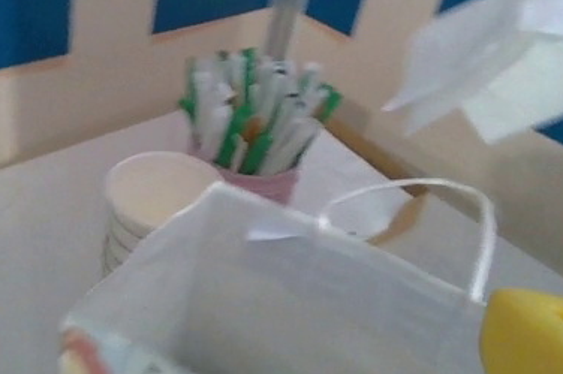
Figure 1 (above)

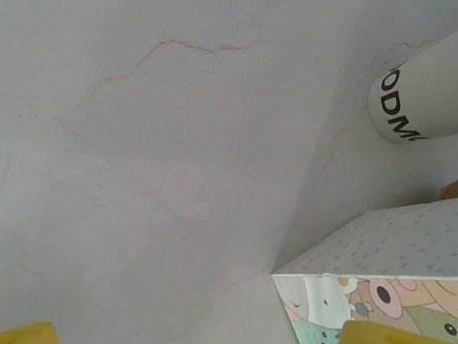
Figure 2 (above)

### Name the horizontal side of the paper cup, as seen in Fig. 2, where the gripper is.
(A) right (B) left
B

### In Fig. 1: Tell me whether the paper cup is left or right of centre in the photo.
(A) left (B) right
A

